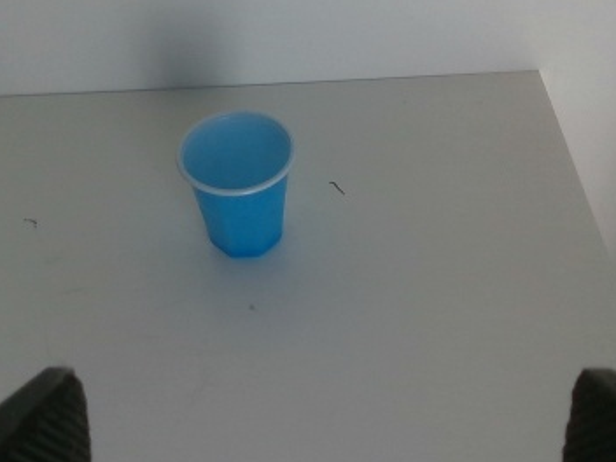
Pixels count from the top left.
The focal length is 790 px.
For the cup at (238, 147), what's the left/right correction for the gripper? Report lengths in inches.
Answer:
Close to 1.5 inches to the left.
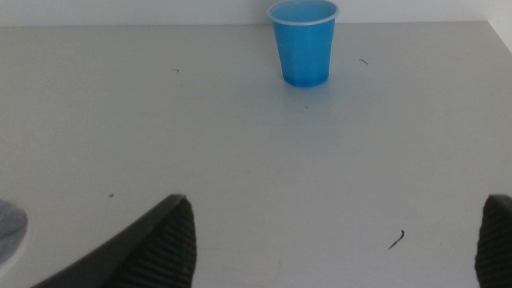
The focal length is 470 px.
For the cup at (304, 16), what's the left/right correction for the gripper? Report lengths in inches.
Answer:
Close to 0.7 inches to the left.
